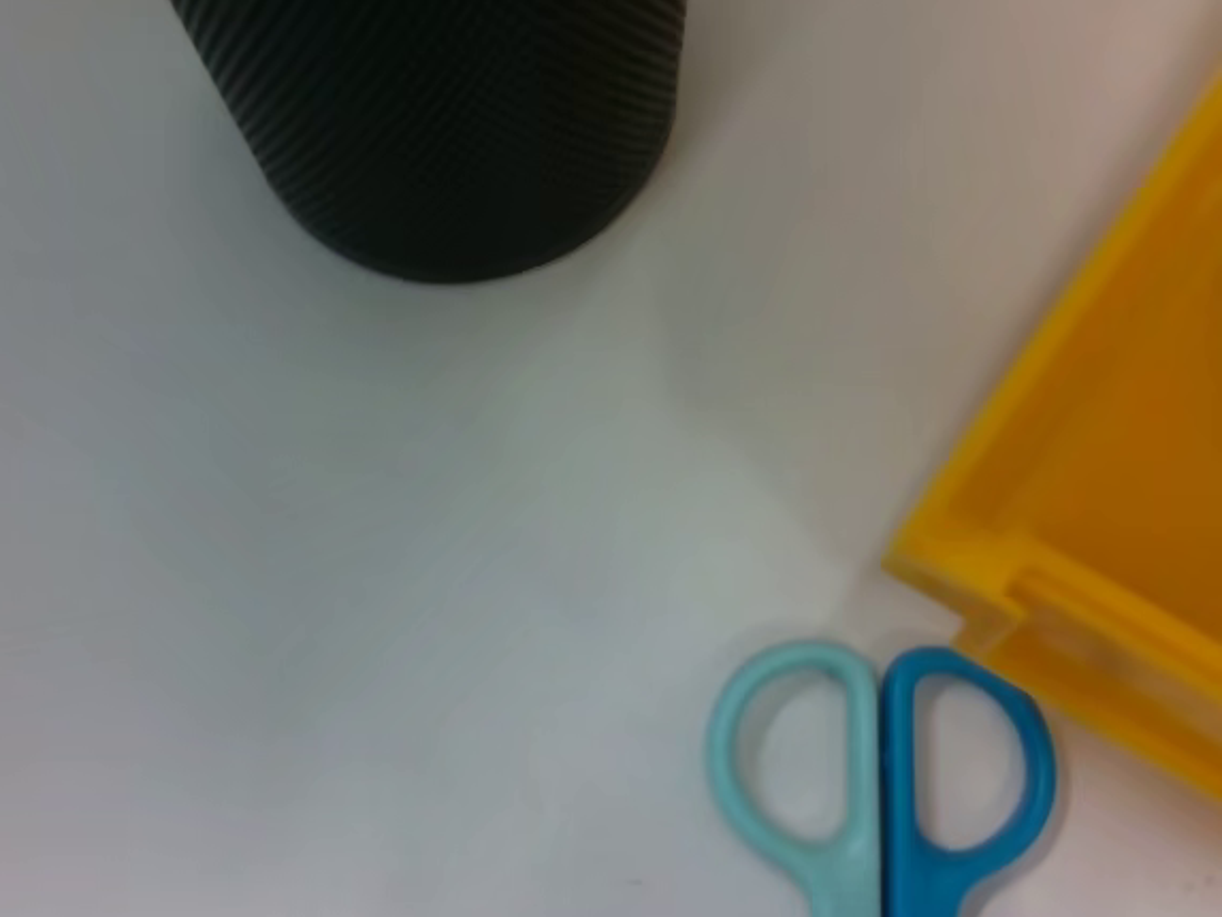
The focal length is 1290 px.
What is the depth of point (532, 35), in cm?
17.0
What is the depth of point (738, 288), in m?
0.225
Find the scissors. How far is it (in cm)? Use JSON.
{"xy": [860, 901], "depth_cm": 19.0}
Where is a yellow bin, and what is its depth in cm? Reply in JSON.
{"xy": [1067, 532], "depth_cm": 20.6}
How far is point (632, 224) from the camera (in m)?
0.230
